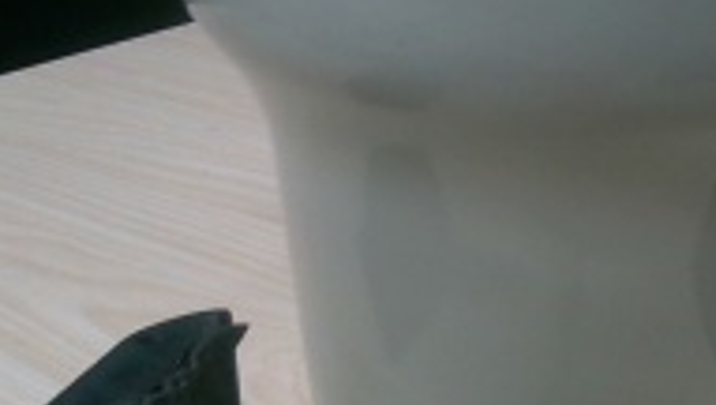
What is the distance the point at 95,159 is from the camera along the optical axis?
44.0cm

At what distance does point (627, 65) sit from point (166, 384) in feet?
0.173

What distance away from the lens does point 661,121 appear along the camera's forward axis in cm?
6.9

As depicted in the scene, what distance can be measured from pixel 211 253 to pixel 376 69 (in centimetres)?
27.9

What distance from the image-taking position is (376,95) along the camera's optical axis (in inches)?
3.00

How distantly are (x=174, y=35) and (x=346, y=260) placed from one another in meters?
0.585

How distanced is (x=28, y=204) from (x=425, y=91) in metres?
0.360

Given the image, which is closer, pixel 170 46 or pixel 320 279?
pixel 320 279

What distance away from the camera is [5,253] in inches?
14.00

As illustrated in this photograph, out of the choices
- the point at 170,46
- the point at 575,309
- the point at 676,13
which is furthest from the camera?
the point at 170,46

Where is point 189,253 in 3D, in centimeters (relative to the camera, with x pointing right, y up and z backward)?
(-6.7, -2.2, -34.6)

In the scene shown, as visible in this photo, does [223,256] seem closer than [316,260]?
No

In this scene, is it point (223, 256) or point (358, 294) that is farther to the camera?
point (223, 256)

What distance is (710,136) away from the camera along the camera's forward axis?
0.070 m

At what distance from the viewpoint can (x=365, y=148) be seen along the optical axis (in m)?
0.084

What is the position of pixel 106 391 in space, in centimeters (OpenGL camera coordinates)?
(-2.4, -1.8, -8.1)

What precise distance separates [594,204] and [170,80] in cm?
50.2

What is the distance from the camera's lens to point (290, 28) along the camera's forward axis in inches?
3.07

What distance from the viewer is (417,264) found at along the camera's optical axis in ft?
0.290

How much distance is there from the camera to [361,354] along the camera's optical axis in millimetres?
102

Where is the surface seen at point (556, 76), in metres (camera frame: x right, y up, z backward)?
(0.017, 0.010, -0.067)

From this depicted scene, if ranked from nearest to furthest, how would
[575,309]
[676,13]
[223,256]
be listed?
1. [676,13]
2. [575,309]
3. [223,256]
